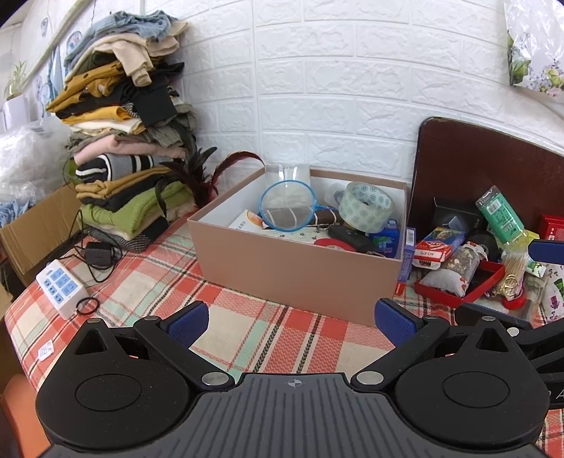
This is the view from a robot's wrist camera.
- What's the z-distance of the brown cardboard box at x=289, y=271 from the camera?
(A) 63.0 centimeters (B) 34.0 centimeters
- (B) 34.0 centimeters
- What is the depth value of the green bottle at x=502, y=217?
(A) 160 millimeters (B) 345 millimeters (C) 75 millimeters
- (B) 345 millimeters
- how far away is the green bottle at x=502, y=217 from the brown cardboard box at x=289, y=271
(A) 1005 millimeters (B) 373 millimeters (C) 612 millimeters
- (B) 373 millimeters
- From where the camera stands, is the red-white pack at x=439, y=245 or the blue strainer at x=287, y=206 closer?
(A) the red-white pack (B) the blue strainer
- (A) the red-white pack
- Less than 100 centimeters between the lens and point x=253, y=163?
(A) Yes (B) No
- (A) Yes
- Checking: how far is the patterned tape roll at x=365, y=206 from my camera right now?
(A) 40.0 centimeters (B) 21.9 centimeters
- (A) 40.0 centimeters
